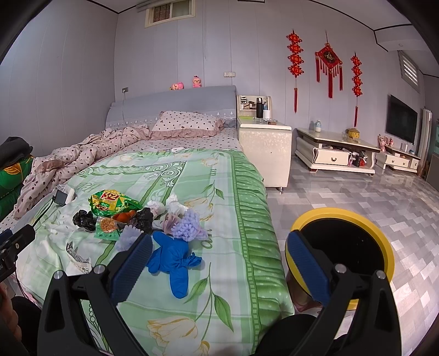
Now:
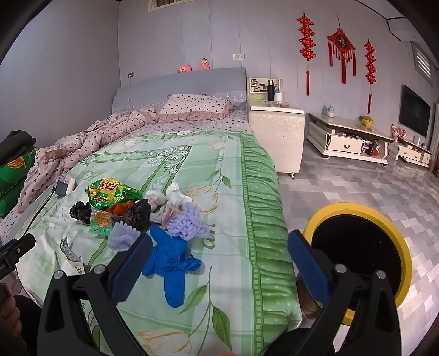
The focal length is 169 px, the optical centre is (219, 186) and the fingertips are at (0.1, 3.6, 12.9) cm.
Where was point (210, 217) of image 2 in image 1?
[206, 224]
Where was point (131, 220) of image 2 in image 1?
[136, 226]
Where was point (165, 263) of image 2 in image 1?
[170, 260]
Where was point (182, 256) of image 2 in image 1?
[184, 255]
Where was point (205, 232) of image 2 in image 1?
[203, 235]
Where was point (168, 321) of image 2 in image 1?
[175, 310]
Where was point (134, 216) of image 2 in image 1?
[138, 223]
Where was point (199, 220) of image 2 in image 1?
[199, 224]
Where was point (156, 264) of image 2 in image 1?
[161, 262]
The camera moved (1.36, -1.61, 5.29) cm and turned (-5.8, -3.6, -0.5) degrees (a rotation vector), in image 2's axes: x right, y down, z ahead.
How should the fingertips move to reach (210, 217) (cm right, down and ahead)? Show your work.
Same point in image 1: (206, 224)
Lens distortion: too large to triangulate
Depth ≈ 34.6 cm
Right of the camera = (x − centre x) × depth / focal length = (210 − 219) × 34.6 / 169 = -1.8 cm
Down from the camera = (y − centre y) × depth / focal length = (217 − 186) × 34.6 / 169 = 6.3 cm
From the fingertips = (right, down, depth) − fingertips = (-1.8, 6.3, 34.6) − (0.1, 3.6, 12.9) = (-1.9, 2.7, 21.7) cm
Between the fingers? no
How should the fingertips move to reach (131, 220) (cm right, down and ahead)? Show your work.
Same point in image 1: (136, 226)
Lens distortion: large, but it has little effect on this depth
With the camera's turn undone = (136, 226) rotated by (5.8, 3.6, 0.5) degrees = (150, 207)
Shift in x = 150 − 131 = 19 px
Pixels from centre = 150 − 219 = -69 px
Depth = (focal length × move right − pixels from centre × move ahead) / shift = (169 × 1.36 − (-69) × 5.29) / 19 = (229.84 − (-365.01)) / 19 = 594.85 / 19 = 31.3 cm
Right of the camera ≈ -18.2 cm
Down from the camera ≈ 7.0 cm
From the fingertips = (right, down, depth) − fingertips = (-18.2, 7.0, 31.3) − (0.1, 3.6, 12.9) = (-18.3, 3.4, 18.4) cm
Between the fingers? no
